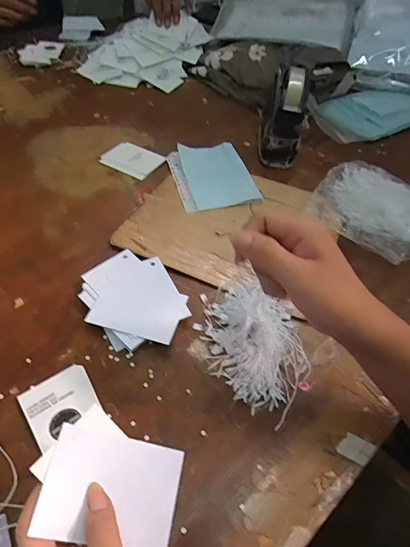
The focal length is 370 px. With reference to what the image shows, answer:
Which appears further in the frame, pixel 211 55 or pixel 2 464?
pixel 211 55

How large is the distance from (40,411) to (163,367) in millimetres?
125

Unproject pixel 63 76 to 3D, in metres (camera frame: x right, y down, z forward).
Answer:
(-0.316, -0.440, 0.818)

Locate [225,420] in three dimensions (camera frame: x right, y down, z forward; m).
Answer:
(0.020, 0.145, 0.360)

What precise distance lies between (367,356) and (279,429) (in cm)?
12.4

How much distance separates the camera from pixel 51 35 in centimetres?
96.5

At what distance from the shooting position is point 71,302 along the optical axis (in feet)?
1.452

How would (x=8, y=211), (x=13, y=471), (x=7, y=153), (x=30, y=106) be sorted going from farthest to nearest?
(x=30, y=106) → (x=7, y=153) → (x=8, y=211) → (x=13, y=471)

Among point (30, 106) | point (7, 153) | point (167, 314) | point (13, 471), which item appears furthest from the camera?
point (30, 106)

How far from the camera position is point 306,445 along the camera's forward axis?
35.0cm

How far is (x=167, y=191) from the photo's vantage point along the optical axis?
1.908ft

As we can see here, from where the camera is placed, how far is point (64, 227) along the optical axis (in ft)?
1.726

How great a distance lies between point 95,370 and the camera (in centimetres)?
38.8

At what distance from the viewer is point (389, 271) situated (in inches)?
19.17

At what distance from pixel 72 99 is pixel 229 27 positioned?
0.469m

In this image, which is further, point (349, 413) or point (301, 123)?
point (301, 123)

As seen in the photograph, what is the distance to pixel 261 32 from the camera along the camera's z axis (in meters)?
0.909

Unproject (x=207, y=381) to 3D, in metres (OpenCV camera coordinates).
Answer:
(0.003, 0.114, 0.386)

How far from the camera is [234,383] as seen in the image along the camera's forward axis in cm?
38.4

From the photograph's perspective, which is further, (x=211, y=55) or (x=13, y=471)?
(x=211, y=55)

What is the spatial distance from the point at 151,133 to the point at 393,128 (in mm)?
482

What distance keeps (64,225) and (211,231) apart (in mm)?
213

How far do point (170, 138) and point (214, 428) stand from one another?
535mm
